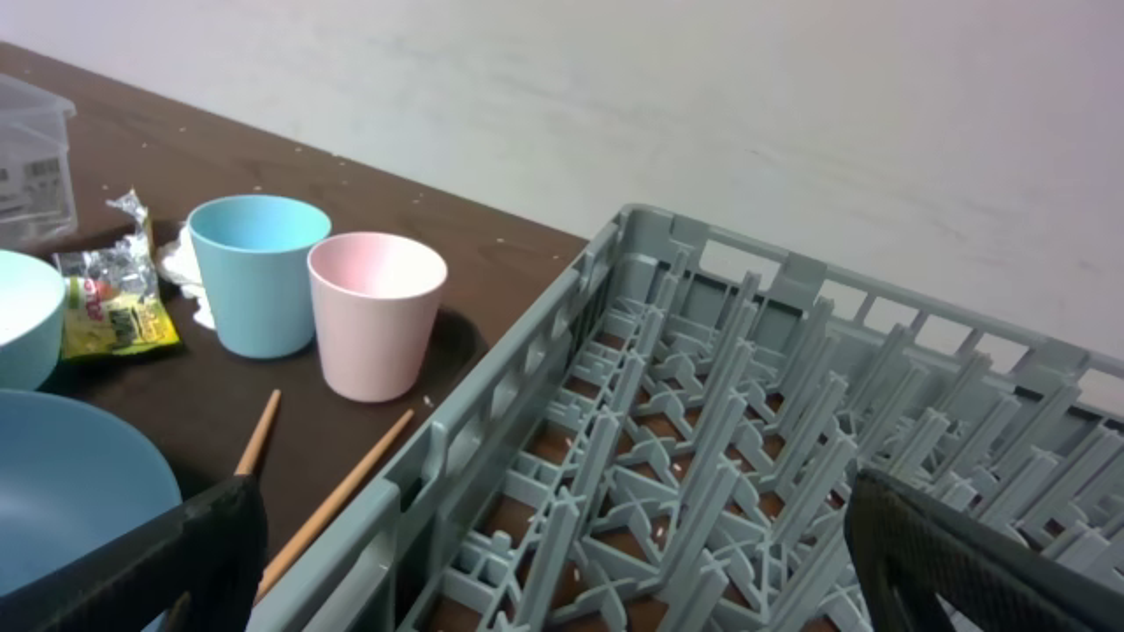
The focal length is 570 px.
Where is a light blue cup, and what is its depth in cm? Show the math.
Pixel: (255, 230)
Edges: (259, 195), (259, 357)
Span in pixels = 357 − 195 = 162 px
Physical span ≈ 10.2 cm
Distance from the camera = focal length × physical span / span in pixels = 570 × 10.2 / 162 = 35.9 cm
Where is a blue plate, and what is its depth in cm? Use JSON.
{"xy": [88, 481], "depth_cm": 23.1}
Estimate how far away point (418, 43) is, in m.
0.604
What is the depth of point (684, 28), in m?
0.519
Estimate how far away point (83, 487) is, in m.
0.231
